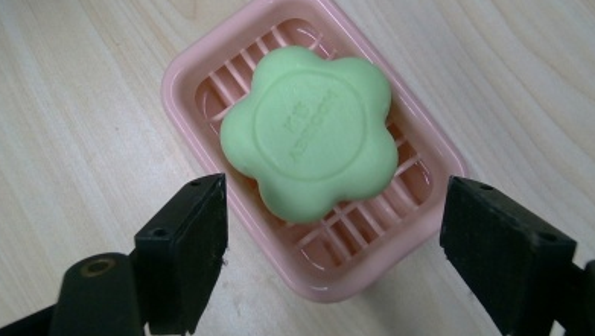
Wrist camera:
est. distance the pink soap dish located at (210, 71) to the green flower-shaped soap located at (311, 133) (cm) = 6.5
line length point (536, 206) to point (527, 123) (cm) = 3.9
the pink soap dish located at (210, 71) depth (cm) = 14.8
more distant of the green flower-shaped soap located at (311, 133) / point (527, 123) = point (527, 123)
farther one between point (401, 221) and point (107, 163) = point (107, 163)
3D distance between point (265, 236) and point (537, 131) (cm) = 13.5
